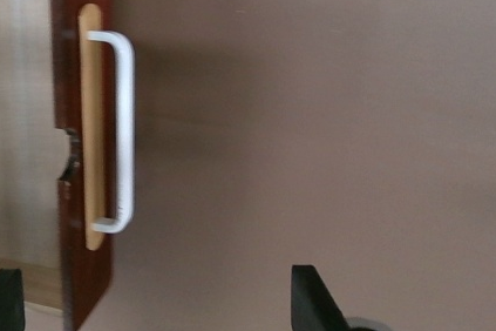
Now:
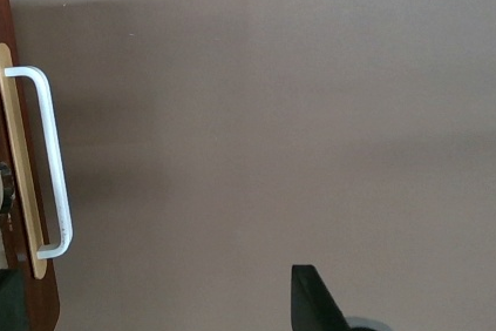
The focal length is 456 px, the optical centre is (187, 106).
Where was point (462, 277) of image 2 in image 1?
out of view
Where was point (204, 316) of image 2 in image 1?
[262, 323]
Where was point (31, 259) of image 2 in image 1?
[84, 231]
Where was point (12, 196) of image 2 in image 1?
[75, 164]
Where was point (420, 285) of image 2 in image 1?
out of view
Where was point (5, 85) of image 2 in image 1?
[86, 48]
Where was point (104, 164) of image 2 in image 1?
[188, 143]
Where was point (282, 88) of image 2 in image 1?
[404, 102]
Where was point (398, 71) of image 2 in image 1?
out of view
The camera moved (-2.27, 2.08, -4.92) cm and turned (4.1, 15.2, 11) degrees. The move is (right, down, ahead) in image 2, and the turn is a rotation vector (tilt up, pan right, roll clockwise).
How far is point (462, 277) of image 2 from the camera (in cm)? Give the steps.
Match in image 1: out of view, so can't triangulate
Depth by eye ≈ 57.3 cm
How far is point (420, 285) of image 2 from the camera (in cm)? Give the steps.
Match in image 1: out of view, so can't triangulate
Depth by eye ≈ 57.6 cm
